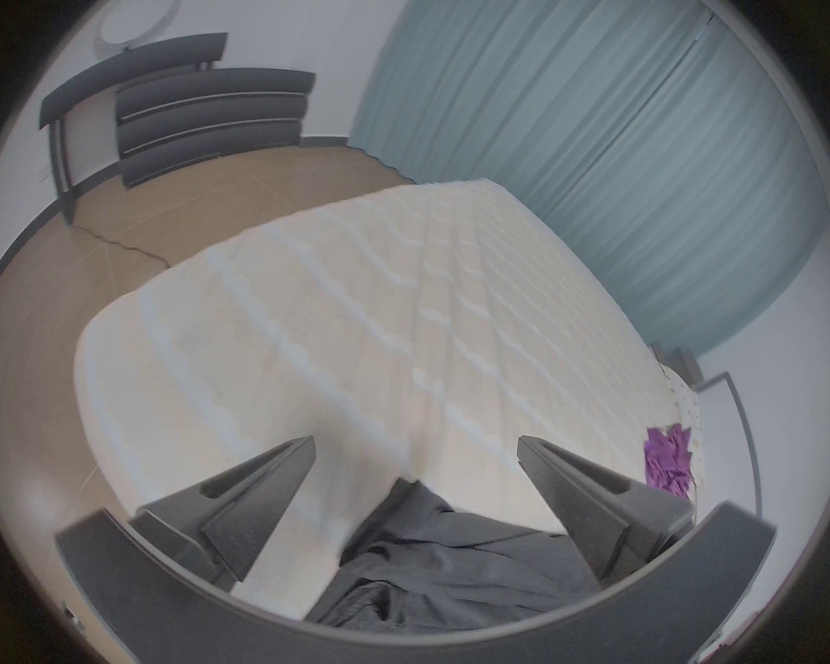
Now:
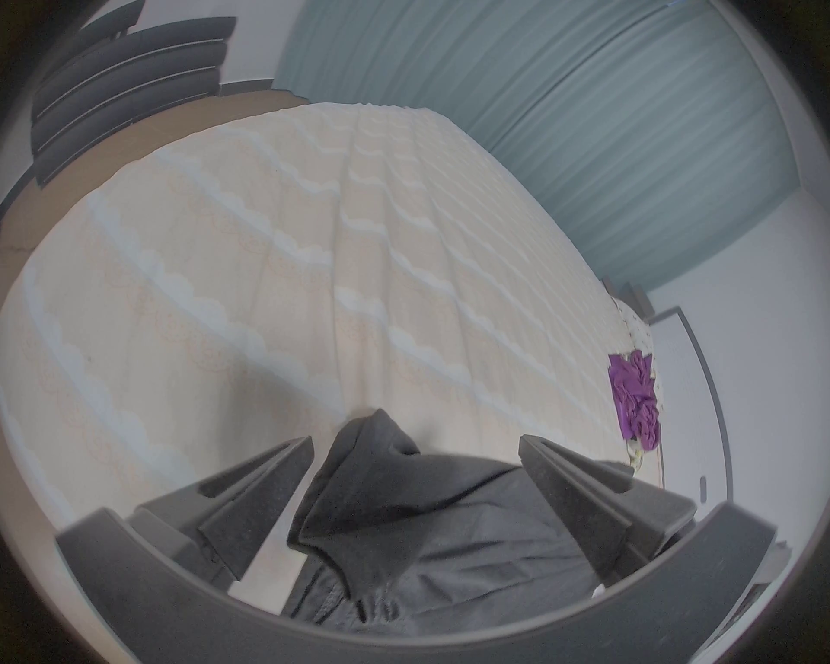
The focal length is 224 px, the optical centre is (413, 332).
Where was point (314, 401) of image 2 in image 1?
[389, 451]
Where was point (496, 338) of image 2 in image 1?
[530, 415]
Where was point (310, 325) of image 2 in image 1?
[391, 396]
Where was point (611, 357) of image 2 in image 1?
[649, 430]
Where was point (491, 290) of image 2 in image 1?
[532, 371]
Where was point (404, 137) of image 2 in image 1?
[467, 219]
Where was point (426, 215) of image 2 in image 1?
[483, 302]
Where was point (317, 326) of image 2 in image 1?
[396, 398]
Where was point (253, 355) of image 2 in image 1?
[351, 413]
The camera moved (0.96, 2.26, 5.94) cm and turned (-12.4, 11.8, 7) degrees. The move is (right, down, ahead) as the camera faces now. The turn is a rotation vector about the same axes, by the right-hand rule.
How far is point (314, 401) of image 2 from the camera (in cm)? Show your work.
Same point in image 1: (389, 451)
Lens distortion: too large to triangulate
Depth by eye: about 11.3 cm
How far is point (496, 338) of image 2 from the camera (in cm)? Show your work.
Same point in image 1: (530, 415)
Lens distortion: too large to triangulate
Depth by eye: about 23.2 cm
